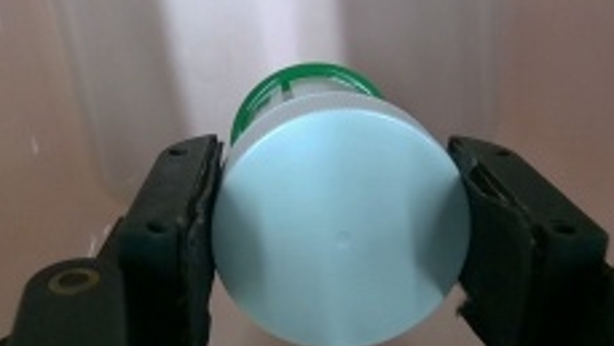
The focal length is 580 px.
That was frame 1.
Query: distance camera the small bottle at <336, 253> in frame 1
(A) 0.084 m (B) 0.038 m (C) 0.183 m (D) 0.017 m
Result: (A)
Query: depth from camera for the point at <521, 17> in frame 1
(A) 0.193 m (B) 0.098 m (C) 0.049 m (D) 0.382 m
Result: (A)
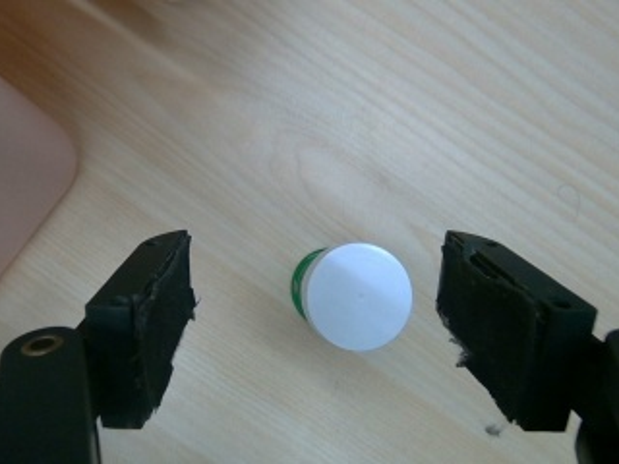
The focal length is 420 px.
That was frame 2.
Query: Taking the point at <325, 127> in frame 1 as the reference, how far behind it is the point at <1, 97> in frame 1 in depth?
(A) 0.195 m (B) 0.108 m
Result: (B)
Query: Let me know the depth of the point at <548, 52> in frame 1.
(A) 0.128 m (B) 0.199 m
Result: (B)
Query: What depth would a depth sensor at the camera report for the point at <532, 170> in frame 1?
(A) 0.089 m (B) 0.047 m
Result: (A)
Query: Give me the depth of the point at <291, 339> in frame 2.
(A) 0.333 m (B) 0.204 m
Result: (B)
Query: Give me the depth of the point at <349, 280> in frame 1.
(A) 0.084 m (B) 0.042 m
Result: (A)
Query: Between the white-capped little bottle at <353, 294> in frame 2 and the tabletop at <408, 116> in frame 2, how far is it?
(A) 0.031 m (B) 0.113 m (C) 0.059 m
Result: (B)
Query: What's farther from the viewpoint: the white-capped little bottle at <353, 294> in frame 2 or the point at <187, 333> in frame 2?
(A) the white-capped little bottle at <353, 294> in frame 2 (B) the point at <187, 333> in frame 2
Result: (B)
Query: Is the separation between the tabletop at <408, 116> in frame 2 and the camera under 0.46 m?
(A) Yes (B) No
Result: (A)
